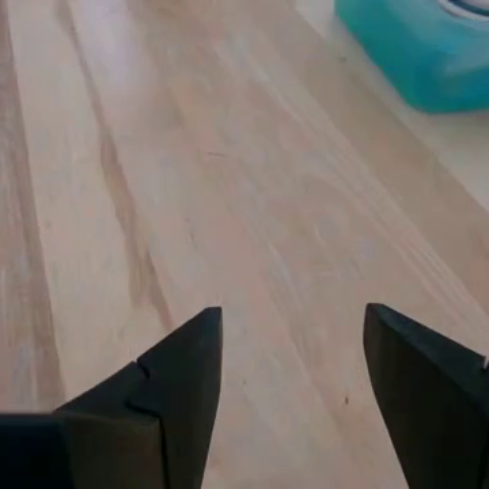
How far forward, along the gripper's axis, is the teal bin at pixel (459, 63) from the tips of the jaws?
Approximately 214 mm.
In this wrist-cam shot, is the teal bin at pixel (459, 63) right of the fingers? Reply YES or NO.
YES
